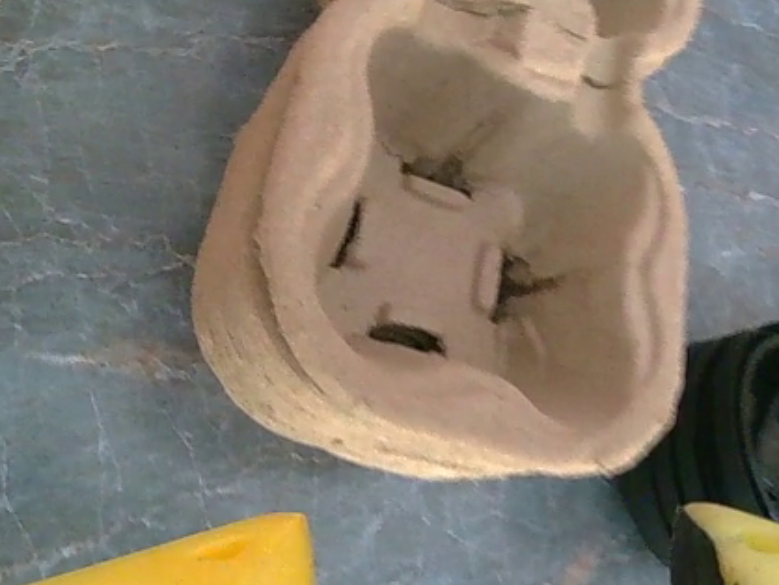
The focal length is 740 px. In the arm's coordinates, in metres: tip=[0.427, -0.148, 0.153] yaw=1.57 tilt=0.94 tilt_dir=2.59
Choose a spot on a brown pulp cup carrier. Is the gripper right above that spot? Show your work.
Brown pulp cup carrier: pixel (440, 278)
Spot straight below the gripper: (210, 529)
Gap right in the picture ≈ 0.039 m
Gap up in the picture ≈ 0.063 m
Picture right, in the arm's axes = (cos(yaw), sin(yaw)) = (cos(1.57), sin(1.57)) = (0.001, 1.000)
Picture up, in the arm's axes = (-sin(yaw), cos(yaw)) = (-1.000, 0.001)
Move = gap right × picture right + gap up × picture up = 0.039 × (0.001, 1.000) + 0.063 × (-1.000, 0.001) = (-0.063, 0.039) m
Target = tip + move = (0.427, -0.148) + (-0.063, 0.039) = (0.364, -0.109) m
Distance to move = √((-0.063)² + 0.039²) = 0.074 m
Lined up (within 0.02 m)? 0.074 ≥ 0.02, so no
